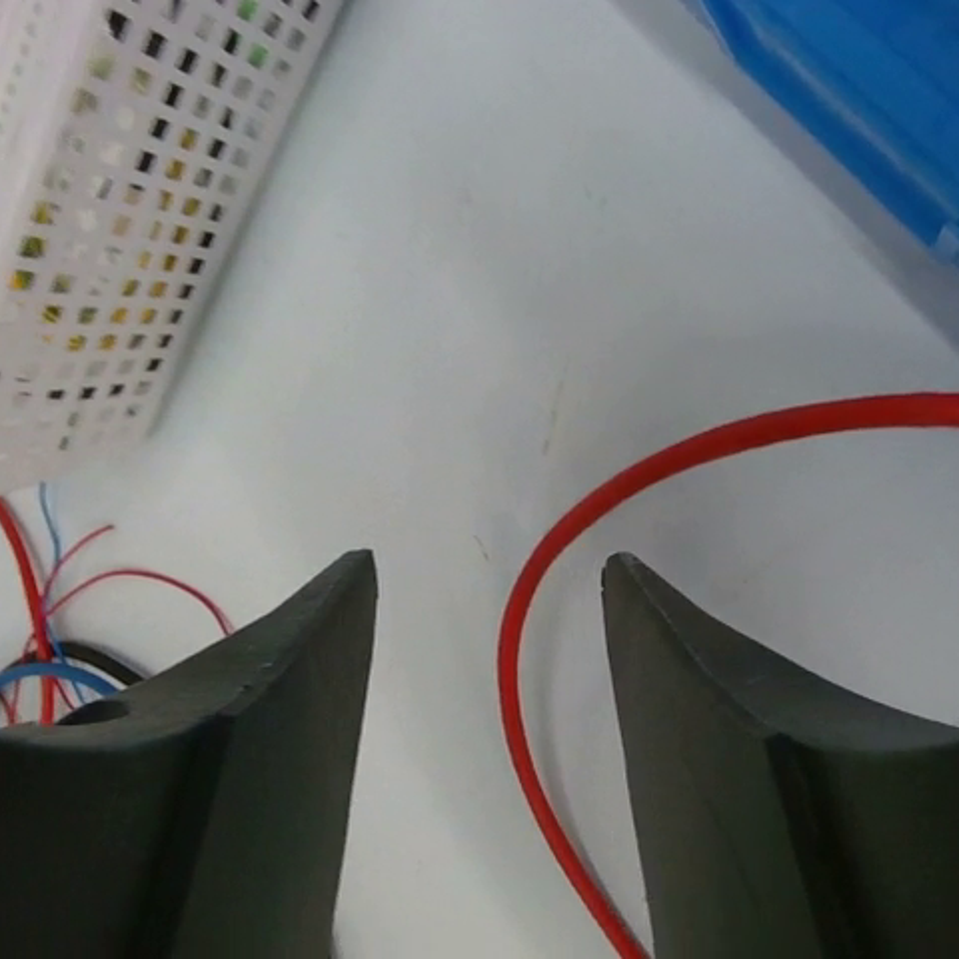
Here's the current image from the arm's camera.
[INFO] the white perforated plastic basket at (x=56, y=158) separation from fingertips (cm): 15.4
